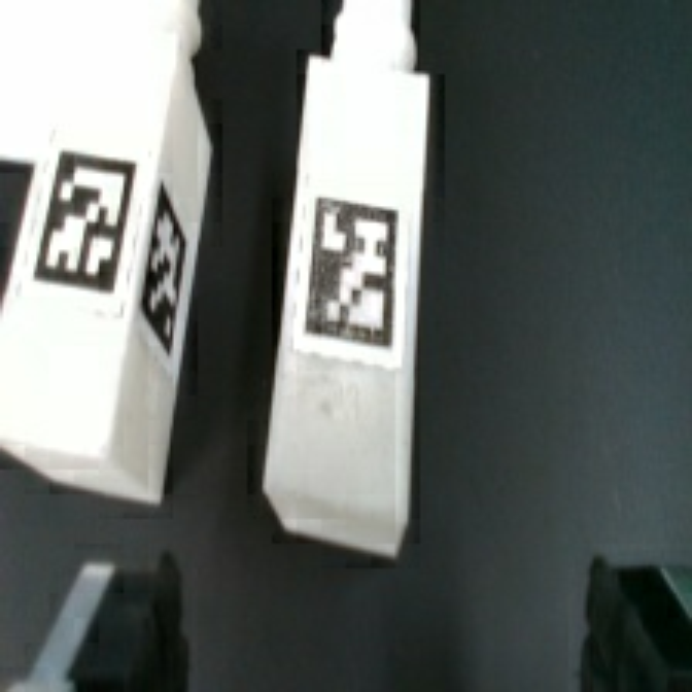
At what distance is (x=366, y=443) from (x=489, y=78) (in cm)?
8.9

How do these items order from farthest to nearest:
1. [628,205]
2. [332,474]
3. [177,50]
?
[628,205]
[177,50]
[332,474]

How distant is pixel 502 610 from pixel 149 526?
0.092 m

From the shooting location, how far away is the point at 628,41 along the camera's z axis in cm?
15.8

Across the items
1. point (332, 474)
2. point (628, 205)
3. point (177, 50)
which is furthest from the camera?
point (628, 205)

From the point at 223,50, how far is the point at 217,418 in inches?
2.71

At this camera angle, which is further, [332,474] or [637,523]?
[637,523]

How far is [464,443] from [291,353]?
0.175ft

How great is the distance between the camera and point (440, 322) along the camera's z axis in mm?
139

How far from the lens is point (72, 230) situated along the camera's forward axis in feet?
0.370

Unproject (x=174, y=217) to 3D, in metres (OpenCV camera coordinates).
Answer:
(-0.046, -0.018, 0.127)

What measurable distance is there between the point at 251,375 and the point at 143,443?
30 mm

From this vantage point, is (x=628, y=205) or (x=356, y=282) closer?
(x=356, y=282)

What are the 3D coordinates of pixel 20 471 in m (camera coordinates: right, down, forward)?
(-0.089, 0.020, 0.132)

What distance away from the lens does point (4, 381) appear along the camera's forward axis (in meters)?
0.105

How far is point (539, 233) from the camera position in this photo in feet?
0.474

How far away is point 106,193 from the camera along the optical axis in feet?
0.375

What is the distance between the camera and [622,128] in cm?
15.2

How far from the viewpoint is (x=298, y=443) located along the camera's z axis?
0.333ft

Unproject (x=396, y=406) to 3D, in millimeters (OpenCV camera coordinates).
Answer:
(10, 8, 103)

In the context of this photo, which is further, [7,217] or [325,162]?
[7,217]

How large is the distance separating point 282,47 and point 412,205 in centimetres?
6.8

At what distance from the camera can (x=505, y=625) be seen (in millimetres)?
123
